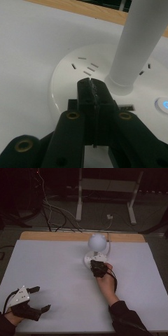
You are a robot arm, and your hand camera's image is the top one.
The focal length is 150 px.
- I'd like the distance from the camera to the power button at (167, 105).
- It's 12.0 cm away.
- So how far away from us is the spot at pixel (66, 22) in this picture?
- Maybe 24.0 cm.
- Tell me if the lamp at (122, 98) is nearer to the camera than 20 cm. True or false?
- true
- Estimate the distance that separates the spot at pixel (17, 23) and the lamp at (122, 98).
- It's about 19.4 cm.
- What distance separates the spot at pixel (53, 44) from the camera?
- Maybe 20.1 cm.
